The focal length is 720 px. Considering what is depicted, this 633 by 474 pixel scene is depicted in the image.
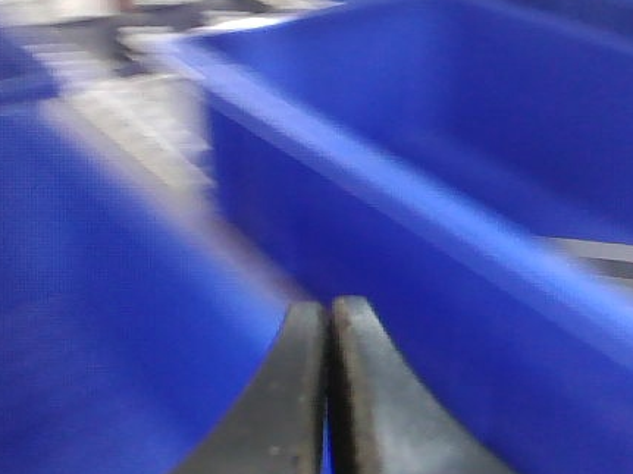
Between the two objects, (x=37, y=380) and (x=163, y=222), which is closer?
(x=163, y=222)

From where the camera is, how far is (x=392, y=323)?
48.4 cm

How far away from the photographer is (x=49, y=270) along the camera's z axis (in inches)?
21.50

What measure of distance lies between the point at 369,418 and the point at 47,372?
46.0 cm

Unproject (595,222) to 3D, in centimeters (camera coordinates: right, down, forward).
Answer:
(26.0, -1.4, 67.6)

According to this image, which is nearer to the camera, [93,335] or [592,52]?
[93,335]

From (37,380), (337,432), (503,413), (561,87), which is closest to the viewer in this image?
(337,432)

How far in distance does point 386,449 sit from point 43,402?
1.469 ft

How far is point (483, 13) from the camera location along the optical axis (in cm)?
70.8

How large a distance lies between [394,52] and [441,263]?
1.218 feet

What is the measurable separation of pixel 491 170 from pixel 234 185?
0.975 feet

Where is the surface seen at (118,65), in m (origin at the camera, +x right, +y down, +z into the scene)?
(-0.289, -0.250, 1.042)

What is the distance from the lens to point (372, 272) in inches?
18.79

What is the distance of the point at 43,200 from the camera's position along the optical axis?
1.677 ft

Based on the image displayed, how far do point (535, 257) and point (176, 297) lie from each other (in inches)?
7.23

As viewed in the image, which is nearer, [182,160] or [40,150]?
[40,150]

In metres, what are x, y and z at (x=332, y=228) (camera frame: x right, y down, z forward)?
(0.011, -0.006, 0.495)

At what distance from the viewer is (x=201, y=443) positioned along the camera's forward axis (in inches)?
3.13

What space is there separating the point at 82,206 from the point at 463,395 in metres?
0.263

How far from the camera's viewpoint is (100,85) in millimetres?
910

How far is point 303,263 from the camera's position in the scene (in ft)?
1.806

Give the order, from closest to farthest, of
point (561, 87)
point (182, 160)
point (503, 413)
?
point (503, 413) < point (561, 87) < point (182, 160)

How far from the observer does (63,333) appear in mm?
524
